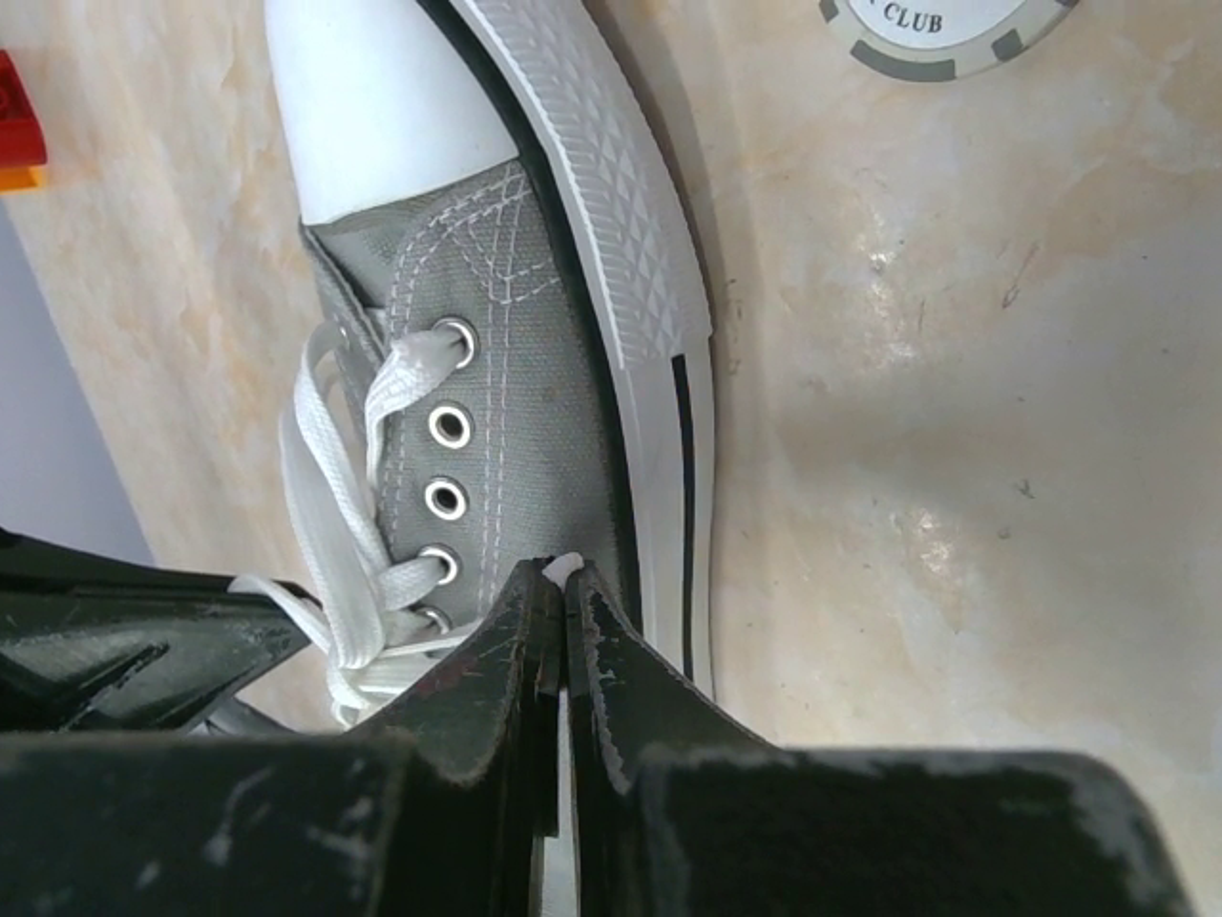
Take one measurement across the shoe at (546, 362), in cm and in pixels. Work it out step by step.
True size ~ 8.1 cm
Endpoints: (302, 362), (709, 362)
Size in the image = 709 - 302 = 407 px
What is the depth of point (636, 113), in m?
0.142
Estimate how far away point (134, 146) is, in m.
0.358
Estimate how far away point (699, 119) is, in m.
0.143
